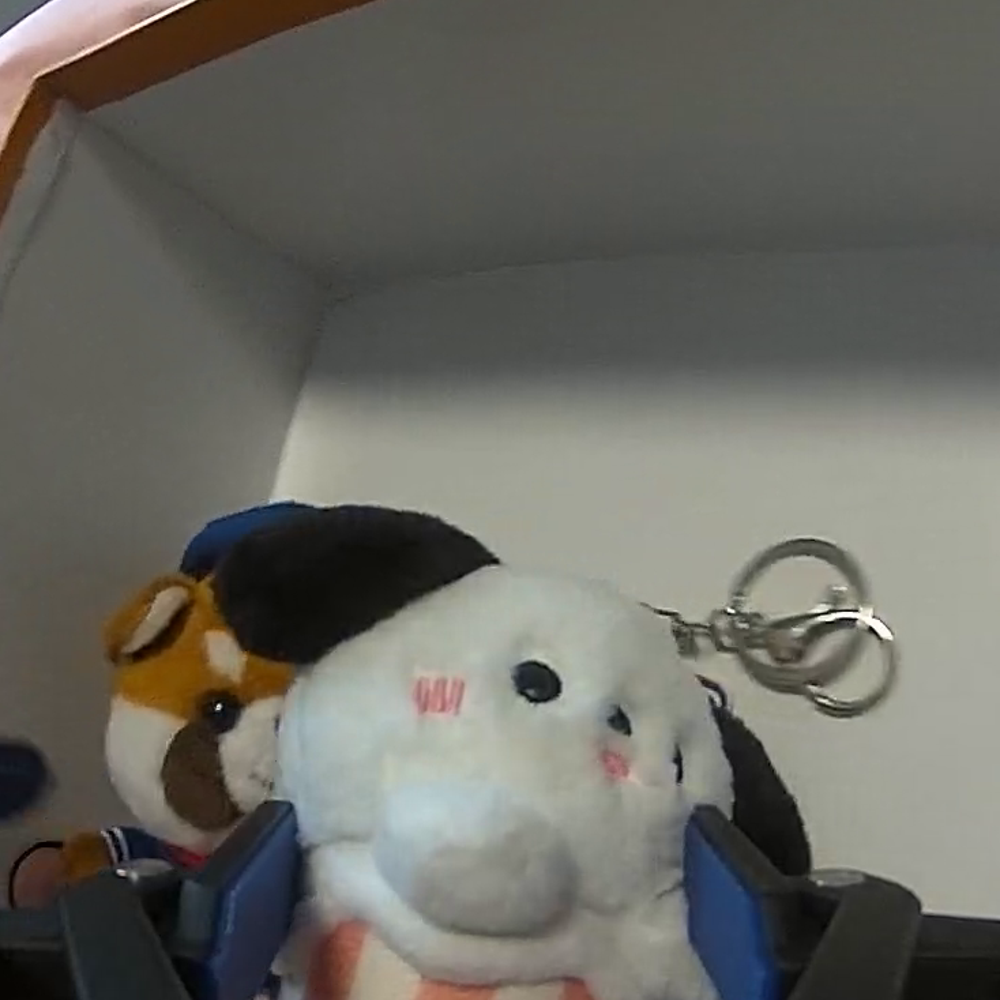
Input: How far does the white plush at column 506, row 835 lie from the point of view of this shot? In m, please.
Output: 0.117 m
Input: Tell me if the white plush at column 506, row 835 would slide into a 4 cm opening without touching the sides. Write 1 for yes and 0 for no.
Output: 0
